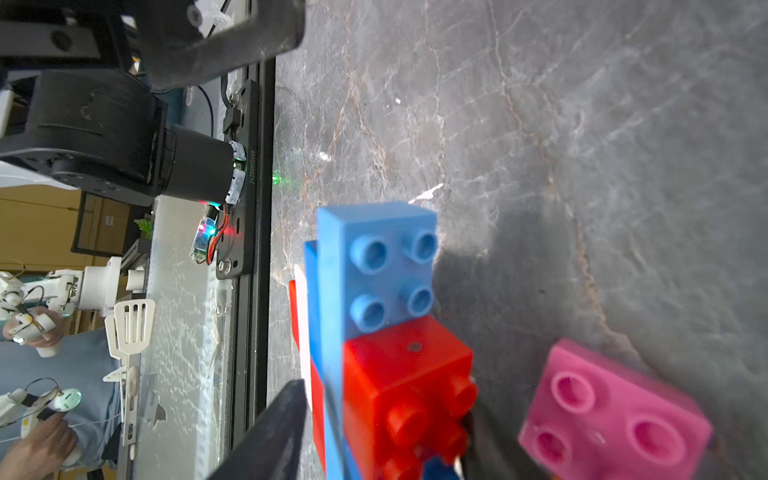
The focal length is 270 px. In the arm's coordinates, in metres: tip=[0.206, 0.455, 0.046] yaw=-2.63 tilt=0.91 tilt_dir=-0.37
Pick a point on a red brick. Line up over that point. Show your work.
Red brick: at (409, 386)
Going straight down, the gripper lands at: (378, 392)
Error right in the image ≈ 0.027 m
Error up in the image ≈ 0.011 m
Image right, in the arm's axes = (cos(yaw), sin(yaw)) = (cos(-2.63), sin(-2.63)) = (-0.872, -0.490)
Image up, in the arm's axes = (-sin(yaw), cos(yaw)) = (0.490, -0.872)
Move = error right · image right + error up · image up = 0.027 · (-0.872, -0.490) + 0.011 · (0.490, -0.872) = (-0.018, -0.023) m
New position = tip + move = (0.206, 0.455) + (-0.018, -0.023) = (0.188, 0.432) m
Distance to move = √((-0.018)² + (-0.023)²) = 0.029 m
Lined up to begin with (within 0.02 m)? 0.029 ≥ 0.02, so no
